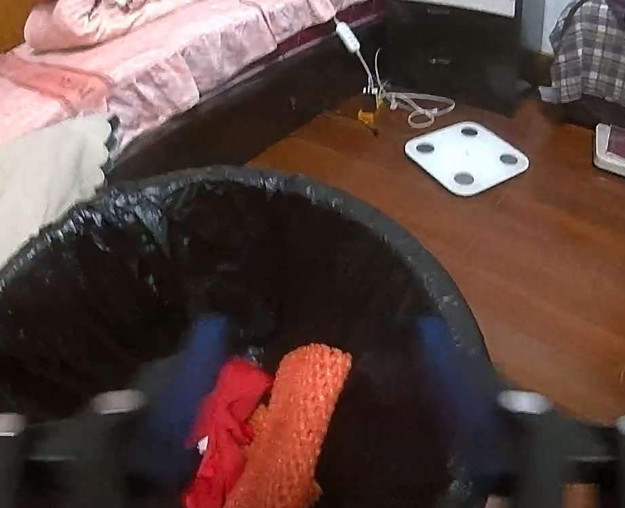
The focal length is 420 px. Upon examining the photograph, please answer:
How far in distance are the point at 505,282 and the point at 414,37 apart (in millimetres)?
938

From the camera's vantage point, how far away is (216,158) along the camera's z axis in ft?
3.793

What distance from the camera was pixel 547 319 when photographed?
73.2 centimetres

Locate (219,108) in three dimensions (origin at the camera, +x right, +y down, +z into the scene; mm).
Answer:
(-259, -398, 1081)

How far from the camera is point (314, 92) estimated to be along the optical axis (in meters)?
1.325

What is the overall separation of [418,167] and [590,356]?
2.264 ft

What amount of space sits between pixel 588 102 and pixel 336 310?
1298 millimetres

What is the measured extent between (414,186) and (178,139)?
2.089 ft

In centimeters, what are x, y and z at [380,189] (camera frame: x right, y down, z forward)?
(18.0, -17.0, 108.4)

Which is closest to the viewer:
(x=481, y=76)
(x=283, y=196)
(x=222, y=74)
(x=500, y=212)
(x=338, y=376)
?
(x=338, y=376)

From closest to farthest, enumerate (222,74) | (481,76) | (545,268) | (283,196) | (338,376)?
(338,376) < (283,196) < (545,268) < (222,74) < (481,76)

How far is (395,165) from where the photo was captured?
1147 millimetres

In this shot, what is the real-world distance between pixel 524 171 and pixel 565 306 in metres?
0.468

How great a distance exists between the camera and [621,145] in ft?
3.289

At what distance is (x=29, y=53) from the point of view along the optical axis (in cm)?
133.5

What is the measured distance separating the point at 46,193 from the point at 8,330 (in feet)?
0.690

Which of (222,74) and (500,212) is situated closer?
(500,212)

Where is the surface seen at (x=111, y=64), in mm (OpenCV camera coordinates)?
(-515, -468, 887)

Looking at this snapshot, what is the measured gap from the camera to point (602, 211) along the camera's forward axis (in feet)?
2.949

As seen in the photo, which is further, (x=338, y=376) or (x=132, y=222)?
(x=132, y=222)

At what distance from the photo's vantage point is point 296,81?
1245mm

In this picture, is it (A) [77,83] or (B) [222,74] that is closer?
(A) [77,83]

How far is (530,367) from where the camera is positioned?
0.672 m
